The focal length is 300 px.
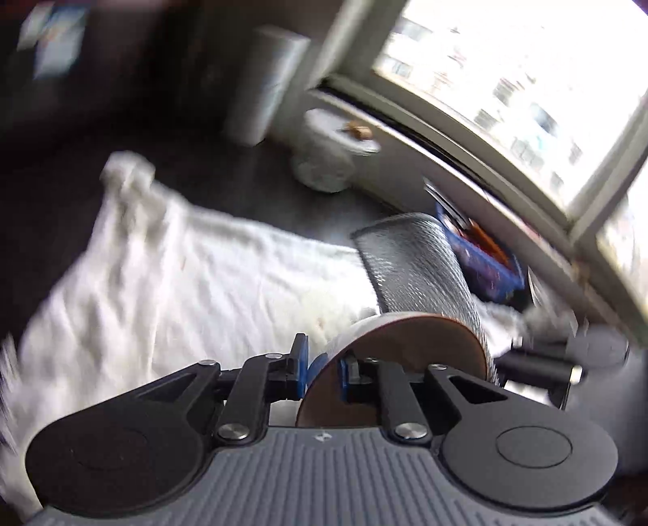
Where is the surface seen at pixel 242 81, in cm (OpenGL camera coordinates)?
(-10.9, 25.8, -34.8)

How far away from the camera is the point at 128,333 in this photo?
0.147 meters

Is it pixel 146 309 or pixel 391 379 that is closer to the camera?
pixel 391 379

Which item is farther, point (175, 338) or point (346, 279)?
point (346, 279)

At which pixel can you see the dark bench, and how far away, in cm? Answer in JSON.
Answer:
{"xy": [250, 178], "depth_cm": 33.2}

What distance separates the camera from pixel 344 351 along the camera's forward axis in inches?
4.96

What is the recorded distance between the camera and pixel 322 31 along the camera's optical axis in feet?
1.106

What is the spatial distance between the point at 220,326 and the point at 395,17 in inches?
20.85

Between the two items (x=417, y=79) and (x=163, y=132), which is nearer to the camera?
(x=163, y=132)

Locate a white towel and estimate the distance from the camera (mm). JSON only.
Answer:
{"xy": [182, 274], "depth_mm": 203}

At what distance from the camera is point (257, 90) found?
35.2 centimetres

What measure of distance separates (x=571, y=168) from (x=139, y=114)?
0.733 metres

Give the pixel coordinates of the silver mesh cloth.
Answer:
[412, 262]

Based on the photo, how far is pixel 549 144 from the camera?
407mm

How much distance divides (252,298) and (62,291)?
0.139 m

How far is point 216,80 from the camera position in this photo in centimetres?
37.3

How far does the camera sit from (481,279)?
1.204 feet

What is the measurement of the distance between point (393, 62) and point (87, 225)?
51.1 cm

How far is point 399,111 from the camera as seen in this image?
16.74 inches

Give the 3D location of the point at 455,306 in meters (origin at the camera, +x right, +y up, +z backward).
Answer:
(0.079, -0.023, -0.167)

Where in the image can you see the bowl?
(406, 344)
